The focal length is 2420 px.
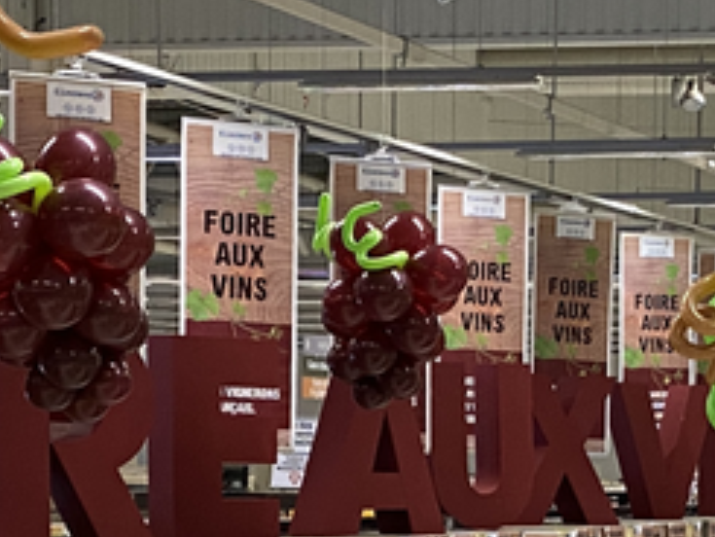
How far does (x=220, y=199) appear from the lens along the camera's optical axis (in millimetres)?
10055

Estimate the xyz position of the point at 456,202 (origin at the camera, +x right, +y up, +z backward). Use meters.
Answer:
(0.50, 0.33, -12.13)

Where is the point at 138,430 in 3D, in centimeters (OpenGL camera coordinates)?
(-76, -57, -871)

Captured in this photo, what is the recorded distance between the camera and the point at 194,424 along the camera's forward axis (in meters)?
9.12

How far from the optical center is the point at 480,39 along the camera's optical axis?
17618 mm

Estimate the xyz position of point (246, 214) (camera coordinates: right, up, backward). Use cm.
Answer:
(-45, 22, -1014)

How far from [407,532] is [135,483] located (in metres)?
3.47

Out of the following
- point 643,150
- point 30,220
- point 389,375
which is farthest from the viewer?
point 643,150

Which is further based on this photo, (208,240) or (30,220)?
(208,240)

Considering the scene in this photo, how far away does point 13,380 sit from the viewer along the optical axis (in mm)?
8143

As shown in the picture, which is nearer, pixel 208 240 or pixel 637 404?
pixel 208 240

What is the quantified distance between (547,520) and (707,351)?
19.0 feet

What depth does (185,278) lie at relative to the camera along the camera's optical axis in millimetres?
9859

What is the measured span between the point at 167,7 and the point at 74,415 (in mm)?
11357

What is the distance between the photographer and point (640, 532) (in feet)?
40.3

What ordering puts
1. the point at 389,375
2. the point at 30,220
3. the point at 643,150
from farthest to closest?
the point at 643,150 → the point at 389,375 → the point at 30,220

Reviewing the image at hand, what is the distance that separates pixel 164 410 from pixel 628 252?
532 cm

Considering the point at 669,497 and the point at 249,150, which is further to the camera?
the point at 669,497

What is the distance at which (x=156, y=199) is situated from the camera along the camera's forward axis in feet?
77.2

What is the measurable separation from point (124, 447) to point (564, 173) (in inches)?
648

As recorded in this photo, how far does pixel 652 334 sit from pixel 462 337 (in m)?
2.07

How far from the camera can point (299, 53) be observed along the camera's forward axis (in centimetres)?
2003

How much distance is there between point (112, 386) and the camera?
6888 millimetres
